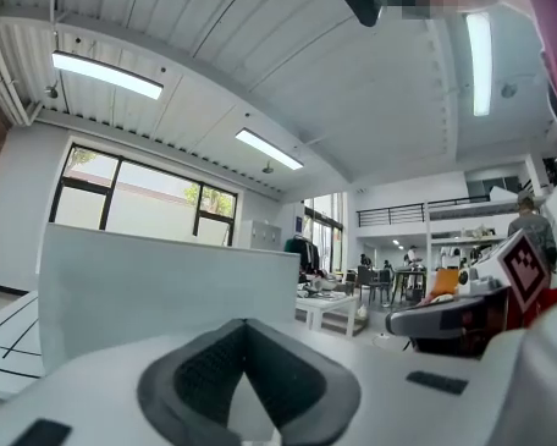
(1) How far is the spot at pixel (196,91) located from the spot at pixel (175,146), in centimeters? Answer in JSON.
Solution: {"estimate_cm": 137.3}
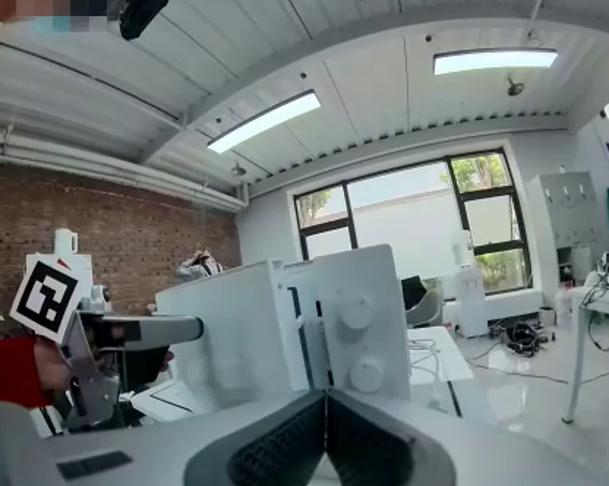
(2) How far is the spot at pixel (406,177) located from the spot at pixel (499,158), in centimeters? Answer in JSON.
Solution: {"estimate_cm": 151.6}
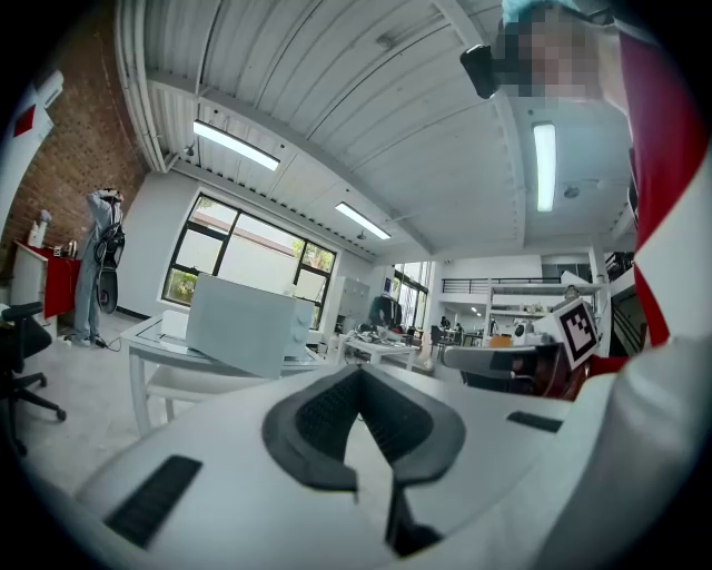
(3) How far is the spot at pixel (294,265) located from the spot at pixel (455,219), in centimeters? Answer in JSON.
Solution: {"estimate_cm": 348.7}
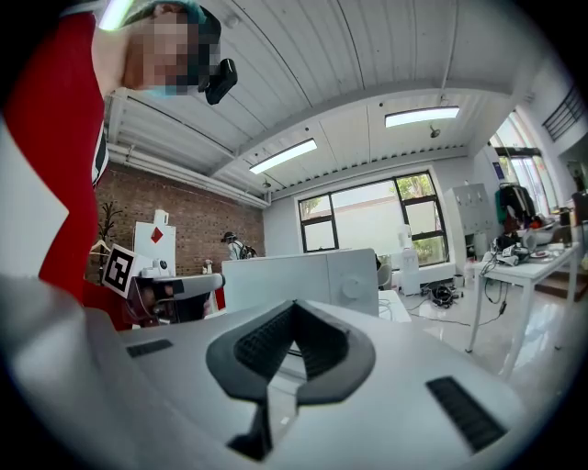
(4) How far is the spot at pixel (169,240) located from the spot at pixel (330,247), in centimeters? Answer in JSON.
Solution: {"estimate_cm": 314.6}
